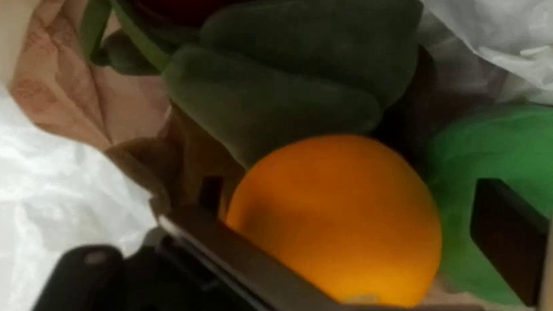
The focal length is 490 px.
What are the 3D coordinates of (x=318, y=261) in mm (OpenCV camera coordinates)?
(11, 29, 136)

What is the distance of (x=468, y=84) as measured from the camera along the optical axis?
184mm

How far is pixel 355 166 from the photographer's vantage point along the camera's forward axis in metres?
0.15

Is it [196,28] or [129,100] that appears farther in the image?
[129,100]

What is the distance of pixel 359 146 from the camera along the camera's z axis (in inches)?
5.98

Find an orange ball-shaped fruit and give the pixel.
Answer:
(336, 218)

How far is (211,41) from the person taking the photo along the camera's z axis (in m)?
0.17

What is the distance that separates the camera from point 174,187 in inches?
9.89

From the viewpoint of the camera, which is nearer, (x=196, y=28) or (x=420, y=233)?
(x=420, y=233)

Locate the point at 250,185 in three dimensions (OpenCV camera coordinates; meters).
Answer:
(-0.008, 0.009, 0.150)

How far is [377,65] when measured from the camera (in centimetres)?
17.1

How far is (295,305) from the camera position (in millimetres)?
88

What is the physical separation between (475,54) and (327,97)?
5.7cm

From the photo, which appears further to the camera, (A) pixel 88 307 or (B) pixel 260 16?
(B) pixel 260 16

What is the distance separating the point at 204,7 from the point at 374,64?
0.06 metres

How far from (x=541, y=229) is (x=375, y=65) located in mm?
72

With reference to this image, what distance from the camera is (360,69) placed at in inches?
6.72

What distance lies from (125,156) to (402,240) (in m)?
0.15
